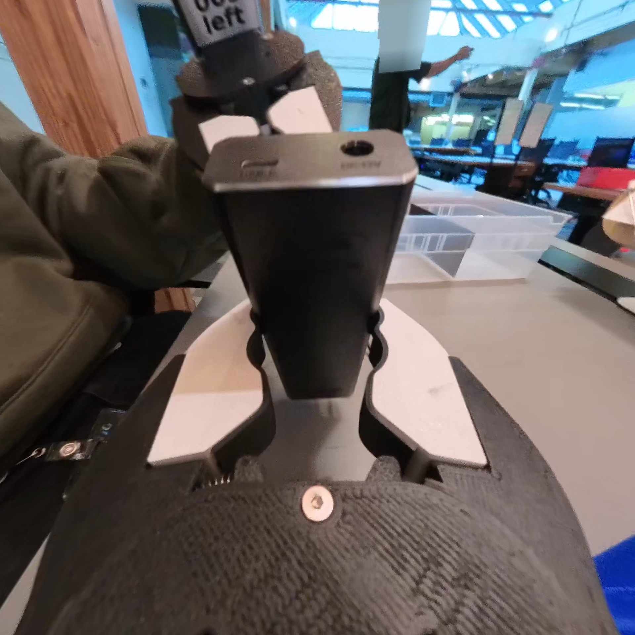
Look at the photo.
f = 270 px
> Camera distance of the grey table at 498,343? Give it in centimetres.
Depth: 29.3 cm.
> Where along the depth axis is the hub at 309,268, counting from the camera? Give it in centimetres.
Somewhere near 8.3 cm.
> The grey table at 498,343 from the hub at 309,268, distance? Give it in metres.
About 0.294 m, straight-line.
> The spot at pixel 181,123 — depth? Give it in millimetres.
I'd estimate 139 mm.
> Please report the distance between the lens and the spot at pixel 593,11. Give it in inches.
The depth is 172.1 in.
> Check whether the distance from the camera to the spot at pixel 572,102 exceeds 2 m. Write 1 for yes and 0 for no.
1
